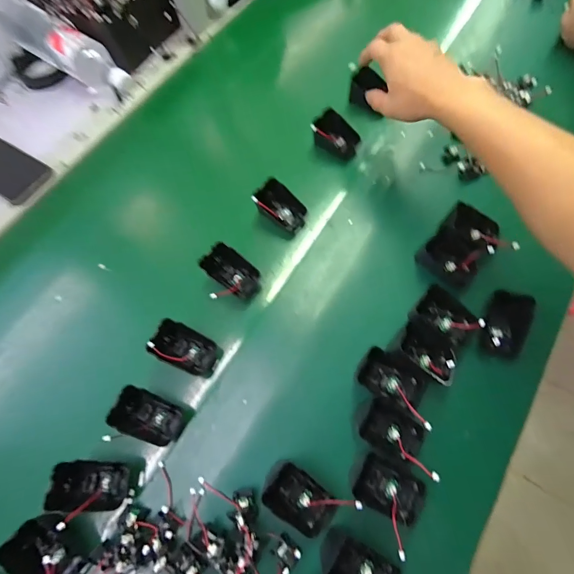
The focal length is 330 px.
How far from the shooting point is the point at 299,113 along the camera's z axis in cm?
87.0

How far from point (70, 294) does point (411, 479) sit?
2.046 feet

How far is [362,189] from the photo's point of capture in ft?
1.64

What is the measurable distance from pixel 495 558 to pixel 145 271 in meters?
1.14

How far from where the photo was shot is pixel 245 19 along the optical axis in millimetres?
706

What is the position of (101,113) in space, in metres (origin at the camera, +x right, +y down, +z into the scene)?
(-0.321, -0.301, 0.586)

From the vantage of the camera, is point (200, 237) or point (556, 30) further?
point (200, 237)

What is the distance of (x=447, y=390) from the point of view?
1.161 ft

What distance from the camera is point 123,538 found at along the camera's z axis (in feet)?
0.99

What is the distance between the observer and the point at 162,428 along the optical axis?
355 millimetres

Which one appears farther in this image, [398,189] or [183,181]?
[183,181]

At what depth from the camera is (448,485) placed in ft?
1.07

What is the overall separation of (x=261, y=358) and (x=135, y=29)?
582 mm

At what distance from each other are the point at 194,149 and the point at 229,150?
0.09 m

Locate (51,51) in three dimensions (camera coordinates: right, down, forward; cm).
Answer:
(-38.9, -38.8, 55.9)

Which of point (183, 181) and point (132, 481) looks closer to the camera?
point (132, 481)

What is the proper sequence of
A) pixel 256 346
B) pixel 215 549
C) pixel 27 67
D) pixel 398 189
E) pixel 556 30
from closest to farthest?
pixel 215 549 → pixel 256 346 → pixel 398 189 → pixel 556 30 → pixel 27 67

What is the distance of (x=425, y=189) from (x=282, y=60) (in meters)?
0.56

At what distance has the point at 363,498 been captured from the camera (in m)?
0.30

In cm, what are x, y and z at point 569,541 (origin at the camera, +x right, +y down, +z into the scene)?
(72.4, 65.2, 82.9)

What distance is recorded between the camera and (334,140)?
0.49 meters

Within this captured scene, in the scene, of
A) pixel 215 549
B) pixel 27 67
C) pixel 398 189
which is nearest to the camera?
pixel 215 549

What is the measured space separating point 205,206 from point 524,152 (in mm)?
651
